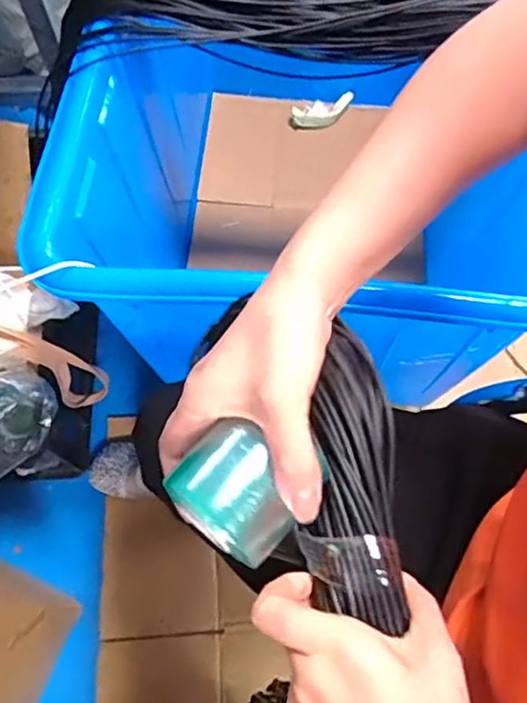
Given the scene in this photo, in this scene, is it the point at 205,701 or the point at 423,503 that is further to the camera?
the point at 205,701

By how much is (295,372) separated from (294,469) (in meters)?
0.047

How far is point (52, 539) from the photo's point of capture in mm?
1012

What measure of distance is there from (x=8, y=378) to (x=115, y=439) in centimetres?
28.2

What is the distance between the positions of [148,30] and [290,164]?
0.577 metres

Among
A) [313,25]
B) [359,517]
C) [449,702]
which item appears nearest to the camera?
[449,702]

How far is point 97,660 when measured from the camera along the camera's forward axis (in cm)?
92.8

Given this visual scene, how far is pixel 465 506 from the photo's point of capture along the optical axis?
18.31 inches

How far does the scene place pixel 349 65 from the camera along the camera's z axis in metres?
0.702

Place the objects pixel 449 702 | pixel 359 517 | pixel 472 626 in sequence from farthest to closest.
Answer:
pixel 472 626 → pixel 359 517 → pixel 449 702

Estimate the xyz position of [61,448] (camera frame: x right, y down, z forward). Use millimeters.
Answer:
(-330, 158, 994)

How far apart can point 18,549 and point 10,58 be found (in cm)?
105.3

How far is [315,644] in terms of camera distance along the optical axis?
0.273m

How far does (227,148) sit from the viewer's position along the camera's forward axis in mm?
1189

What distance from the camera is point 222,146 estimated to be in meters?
1.185

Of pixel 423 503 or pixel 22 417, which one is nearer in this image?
pixel 423 503

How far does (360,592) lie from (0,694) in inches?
26.22

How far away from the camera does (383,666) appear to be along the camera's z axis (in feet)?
0.861

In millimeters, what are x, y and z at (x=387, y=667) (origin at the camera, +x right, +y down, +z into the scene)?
(54, 137, 262)

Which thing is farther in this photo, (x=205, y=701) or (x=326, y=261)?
(x=205, y=701)

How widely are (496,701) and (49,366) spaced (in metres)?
0.704

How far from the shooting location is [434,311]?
517mm

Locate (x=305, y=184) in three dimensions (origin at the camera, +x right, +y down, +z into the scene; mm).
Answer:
(87, -349, 1216)
